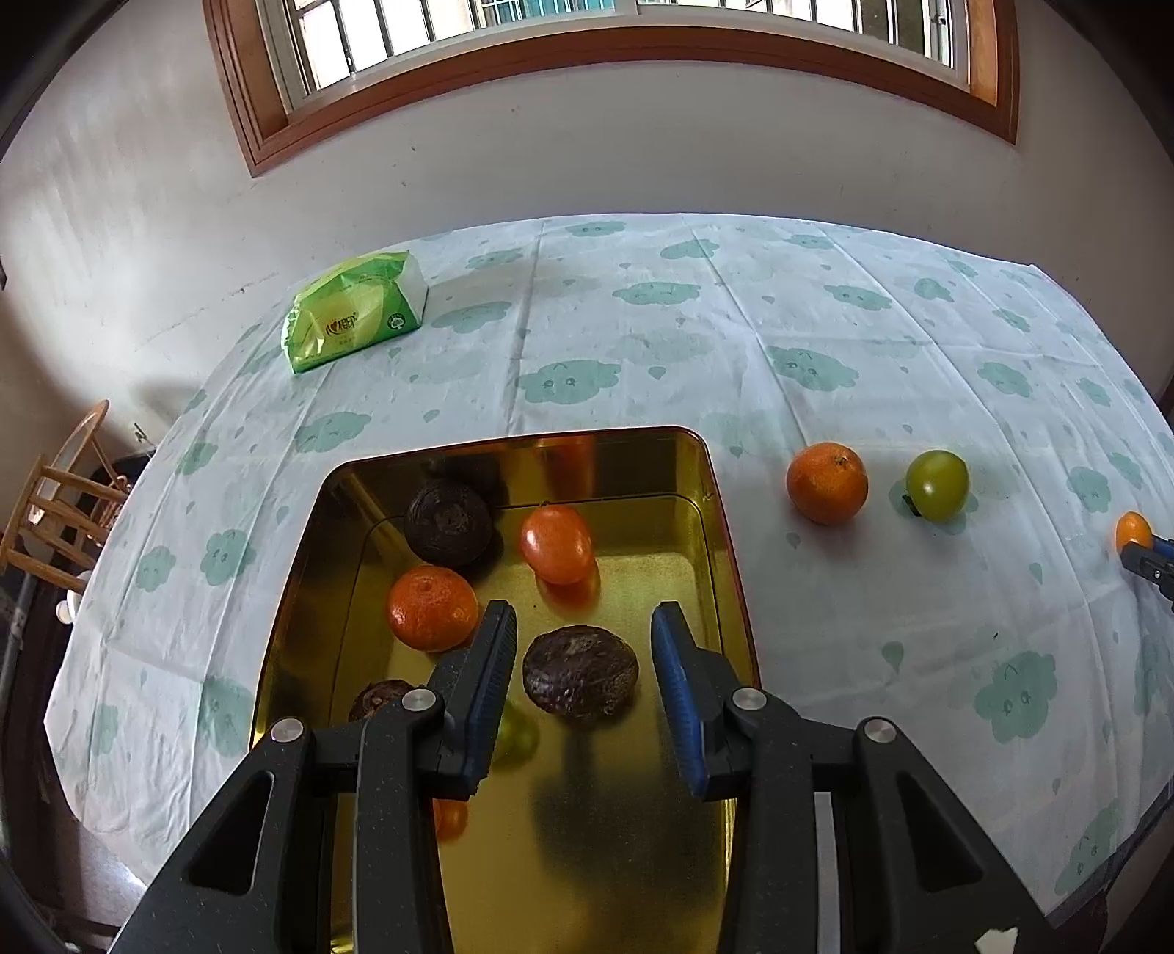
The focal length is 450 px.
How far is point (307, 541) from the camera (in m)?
0.17
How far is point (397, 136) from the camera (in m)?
0.55
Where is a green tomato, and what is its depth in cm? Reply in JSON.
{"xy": [935, 478], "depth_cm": 17.2}
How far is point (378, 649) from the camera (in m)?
0.19
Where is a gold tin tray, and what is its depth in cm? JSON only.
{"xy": [585, 849], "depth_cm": 13.0}
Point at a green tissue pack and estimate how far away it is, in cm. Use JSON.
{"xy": [368, 299], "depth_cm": 32.6}
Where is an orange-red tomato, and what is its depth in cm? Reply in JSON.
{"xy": [556, 544], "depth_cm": 18.1}
